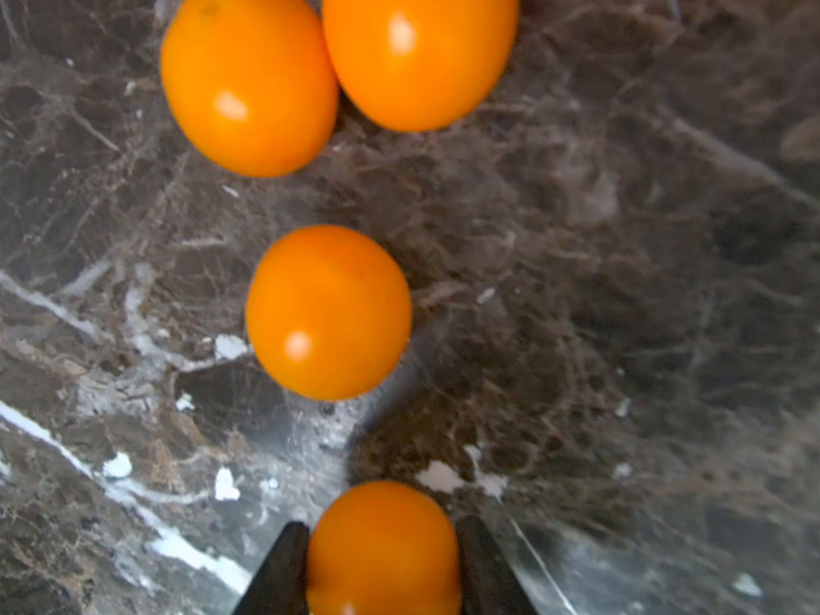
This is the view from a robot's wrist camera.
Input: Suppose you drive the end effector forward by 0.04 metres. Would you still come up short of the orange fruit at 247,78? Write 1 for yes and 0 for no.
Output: 0
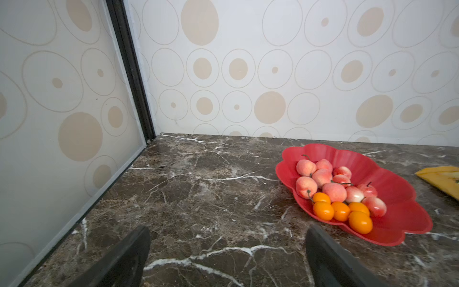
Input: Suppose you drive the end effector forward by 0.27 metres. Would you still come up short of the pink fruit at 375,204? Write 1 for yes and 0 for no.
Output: 0
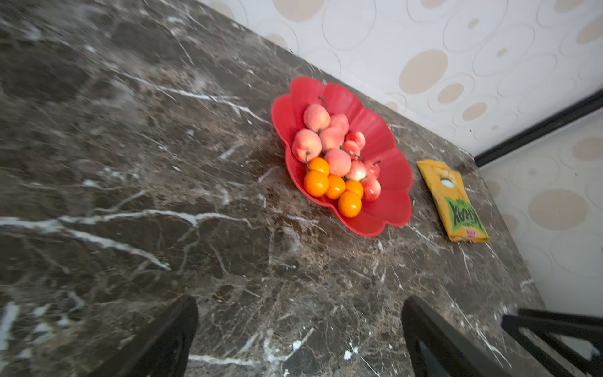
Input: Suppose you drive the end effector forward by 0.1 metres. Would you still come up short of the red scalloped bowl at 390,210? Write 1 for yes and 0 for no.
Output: 1
